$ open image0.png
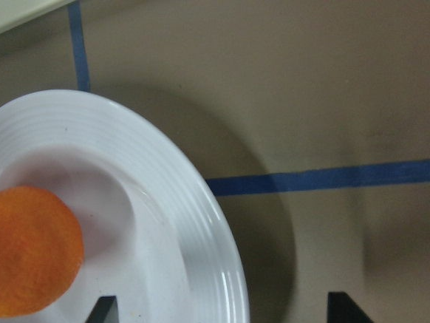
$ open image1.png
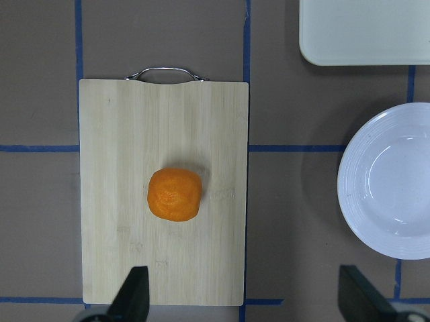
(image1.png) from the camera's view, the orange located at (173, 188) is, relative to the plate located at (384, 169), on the left.
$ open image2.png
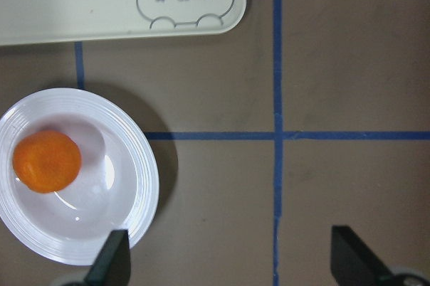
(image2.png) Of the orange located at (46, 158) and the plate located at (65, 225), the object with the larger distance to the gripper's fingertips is the plate.
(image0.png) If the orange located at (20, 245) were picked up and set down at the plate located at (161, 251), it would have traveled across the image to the right.
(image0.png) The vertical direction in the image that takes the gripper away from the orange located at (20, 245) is down.
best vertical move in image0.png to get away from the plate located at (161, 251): down
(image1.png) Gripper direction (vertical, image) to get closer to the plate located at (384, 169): up.
